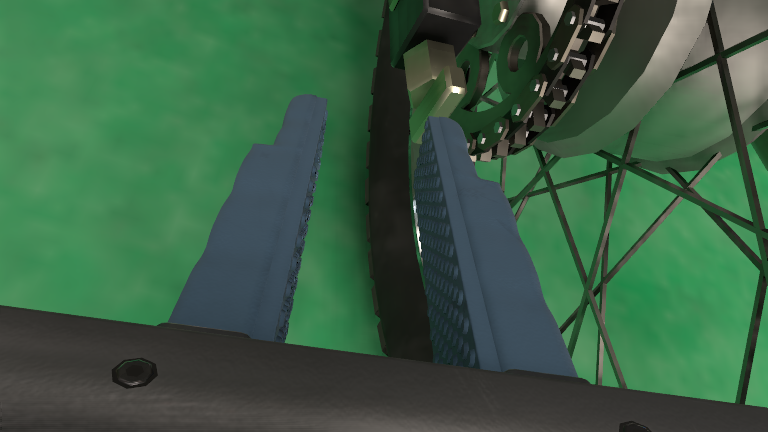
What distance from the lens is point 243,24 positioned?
626 mm

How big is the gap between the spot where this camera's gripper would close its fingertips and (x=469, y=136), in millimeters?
85

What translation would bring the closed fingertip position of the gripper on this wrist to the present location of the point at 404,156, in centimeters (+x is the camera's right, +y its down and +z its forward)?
(2.0, -2.3, 29.6)

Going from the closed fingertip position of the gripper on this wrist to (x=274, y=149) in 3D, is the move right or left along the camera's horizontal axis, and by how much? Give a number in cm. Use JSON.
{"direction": "left", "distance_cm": 2.3}

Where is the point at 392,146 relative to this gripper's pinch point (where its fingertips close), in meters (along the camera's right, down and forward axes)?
(0.011, -0.031, 0.304)

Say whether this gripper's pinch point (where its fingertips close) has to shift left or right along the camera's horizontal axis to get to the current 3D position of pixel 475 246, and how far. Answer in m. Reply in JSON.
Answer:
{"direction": "right", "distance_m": 0.023}

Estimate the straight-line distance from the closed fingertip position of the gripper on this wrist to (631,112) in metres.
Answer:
0.118

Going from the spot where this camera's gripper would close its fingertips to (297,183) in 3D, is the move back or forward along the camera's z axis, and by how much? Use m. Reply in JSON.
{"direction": "back", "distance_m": 0.063}

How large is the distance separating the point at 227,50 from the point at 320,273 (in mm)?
237

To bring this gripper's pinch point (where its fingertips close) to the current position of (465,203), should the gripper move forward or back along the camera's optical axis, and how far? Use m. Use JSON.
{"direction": "back", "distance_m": 0.059}

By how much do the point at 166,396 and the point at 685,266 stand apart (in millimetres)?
707

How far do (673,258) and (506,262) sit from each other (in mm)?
626

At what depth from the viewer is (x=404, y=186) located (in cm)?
49.5

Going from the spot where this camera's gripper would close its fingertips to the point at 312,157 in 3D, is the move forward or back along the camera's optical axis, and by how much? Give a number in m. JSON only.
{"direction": "back", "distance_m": 0.049}

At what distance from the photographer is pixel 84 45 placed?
549mm

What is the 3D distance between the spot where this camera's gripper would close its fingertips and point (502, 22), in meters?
0.099

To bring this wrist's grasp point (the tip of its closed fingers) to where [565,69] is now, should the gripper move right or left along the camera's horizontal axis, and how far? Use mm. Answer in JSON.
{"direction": "right", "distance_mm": 68}

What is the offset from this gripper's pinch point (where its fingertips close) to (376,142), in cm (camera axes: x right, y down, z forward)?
(-0.2, -3.6, 31.9)

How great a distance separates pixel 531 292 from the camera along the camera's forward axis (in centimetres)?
12.0

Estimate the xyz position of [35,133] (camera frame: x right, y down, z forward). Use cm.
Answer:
(-27.0, -6.4, 49.5)
